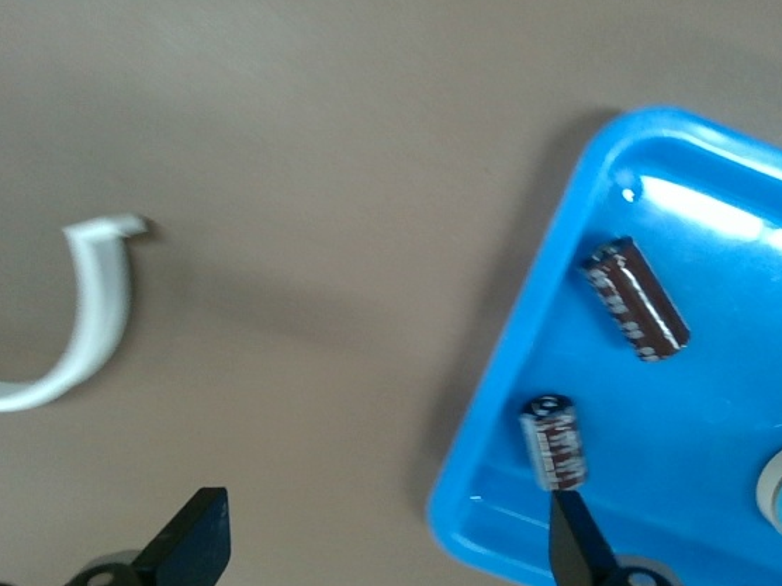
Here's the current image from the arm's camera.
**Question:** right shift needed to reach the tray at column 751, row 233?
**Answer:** yes

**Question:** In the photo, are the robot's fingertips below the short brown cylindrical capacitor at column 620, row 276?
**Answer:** yes

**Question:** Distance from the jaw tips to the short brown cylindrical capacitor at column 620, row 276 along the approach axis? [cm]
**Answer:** 10.7 cm

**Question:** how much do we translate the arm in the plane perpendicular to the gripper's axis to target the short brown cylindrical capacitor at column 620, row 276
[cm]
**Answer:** right by 10.6 cm, up by 7.1 cm

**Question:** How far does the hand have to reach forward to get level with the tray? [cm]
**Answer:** 12.8 cm

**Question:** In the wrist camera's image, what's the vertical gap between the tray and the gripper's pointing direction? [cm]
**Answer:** up by 9.3 cm

